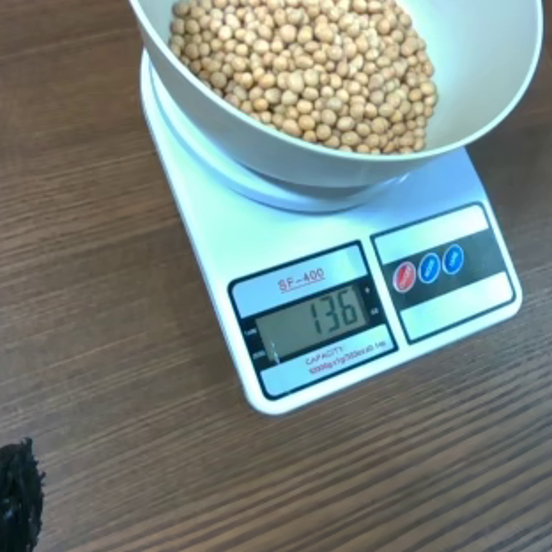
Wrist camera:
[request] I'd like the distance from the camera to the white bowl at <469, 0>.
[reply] Approx. 263 mm.
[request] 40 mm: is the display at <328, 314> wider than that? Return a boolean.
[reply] False
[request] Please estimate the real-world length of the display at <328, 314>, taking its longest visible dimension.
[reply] Approx. 50 mm.
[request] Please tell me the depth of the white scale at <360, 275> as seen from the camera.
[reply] Approx. 271 mm.
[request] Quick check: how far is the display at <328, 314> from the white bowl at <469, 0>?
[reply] Approx. 158 mm.
